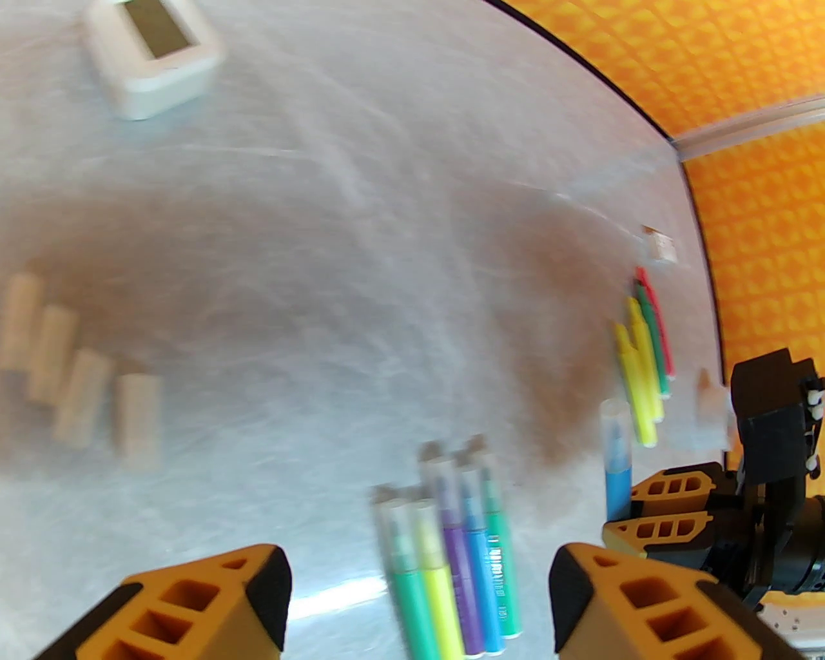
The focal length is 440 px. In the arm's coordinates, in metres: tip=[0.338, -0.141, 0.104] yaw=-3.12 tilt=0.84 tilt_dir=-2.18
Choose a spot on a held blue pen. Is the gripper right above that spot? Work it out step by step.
Held blue pen: pixel (615, 470)
Where the gripper would land: (262, 487)
Error right in the picture ≈ 0.145 m
Error up in the picture ≈ 0.001 m
Picture right, in the arm's axes = (cos(yaw), sin(yaw)) = (cos(-3.12), sin(-3.12)) = (-1.000, -0.022)
Picture up, in the arm's axes = (-sin(yaw), cos(yaw)) = (0.022, -1.000)
Move = error right · picture right + error up · picture up = 0.145 · (-1.000, -0.022) + 0.001 · (0.022, -1.000) = (-0.145, -0.004) m
Goal = tip + move = (0.338, -0.141) + (-0.145, -0.004) = (0.193, -0.145) m
Length of the move = √((-0.145)² + (-0.004)²) = 0.145 m
Lined up (within 0.02 m)? 0.145 ≥ 0.02, so no
